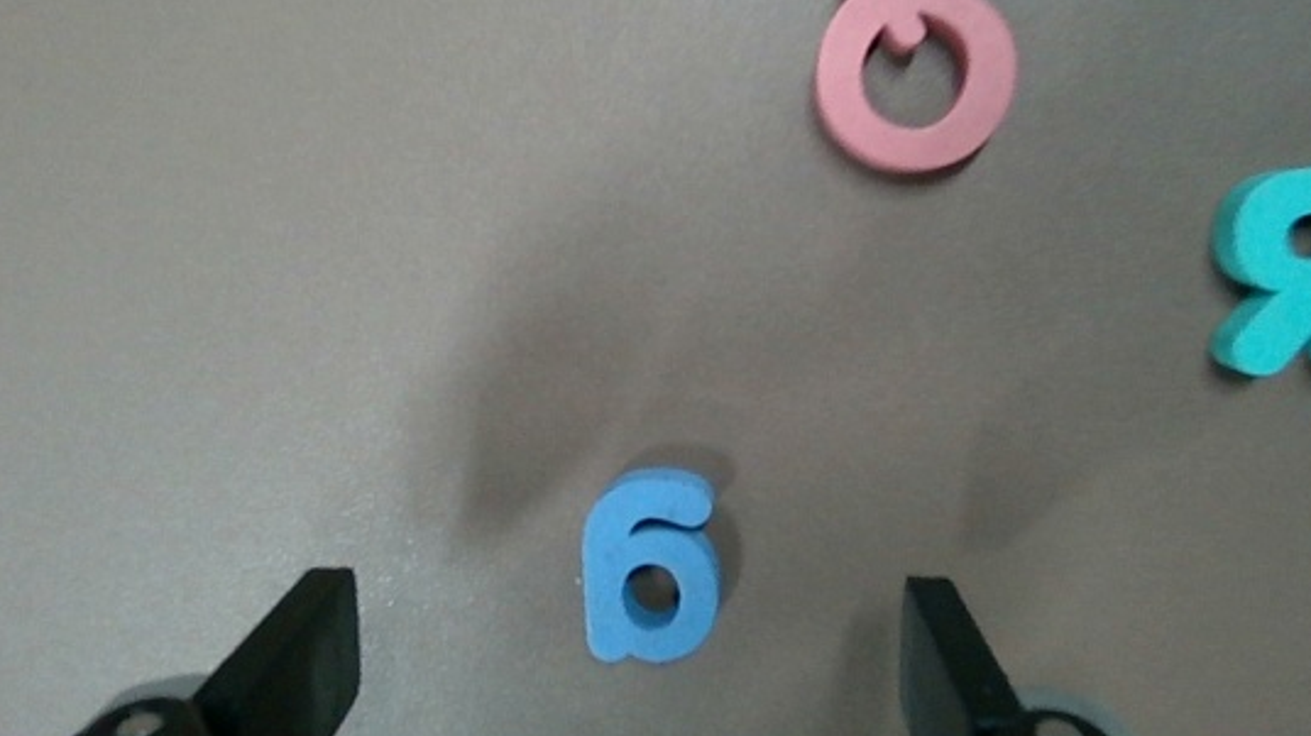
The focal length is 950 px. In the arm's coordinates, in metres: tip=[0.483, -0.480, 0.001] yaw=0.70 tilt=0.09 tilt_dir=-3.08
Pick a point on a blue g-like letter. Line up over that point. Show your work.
Blue g-like letter: at (646, 568)
Where the gripper would land: (632, 618)
Error right in the image: about 0.002 m
Error up in the image: about 0.007 m
Image right, in the arm's axes = (cos(yaw), sin(yaw)) = (cos(0.70), sin(0.70)) = (0.765, 0.644)
Image up, in the arm's axes = (-sin(yaw), cos(yaw)) = (-0.644, 0.765)
Move = error right * image right + error up * image up = 0.002 * (0.765, 0.644) + 0.007 * (-0.644, 0.765) = (-0.003, 0.007) m
New position = tip + move = (0.483, -0.480) + (-0.003, 0.007) = (0.480, -0.473) m
Length of the move = sqrt((-0.003)^2 + 0.007^2) = 0.008 m
Already lined up (within 0.02 m)? 0.008 < 0.02, so yes
